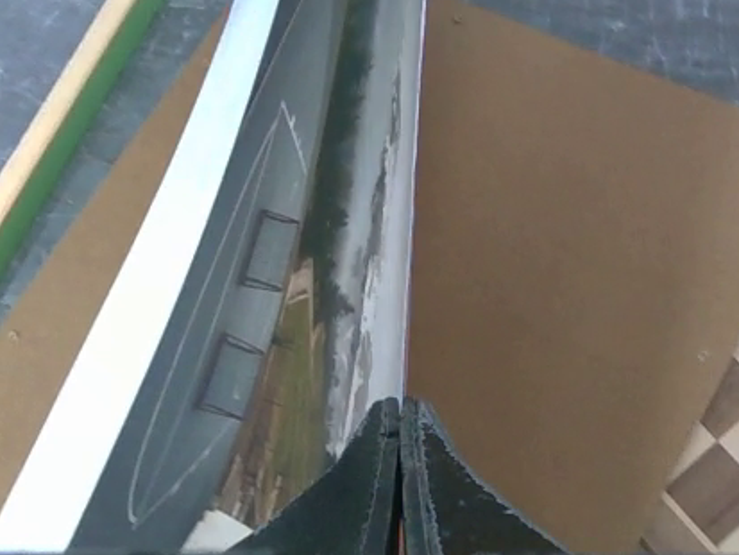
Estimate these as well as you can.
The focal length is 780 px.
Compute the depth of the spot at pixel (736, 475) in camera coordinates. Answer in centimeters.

30.2 centimetres.

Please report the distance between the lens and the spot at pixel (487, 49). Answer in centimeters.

39.0 centimetres.

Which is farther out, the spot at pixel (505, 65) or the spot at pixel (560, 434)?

The spot at pixel (505, 65).

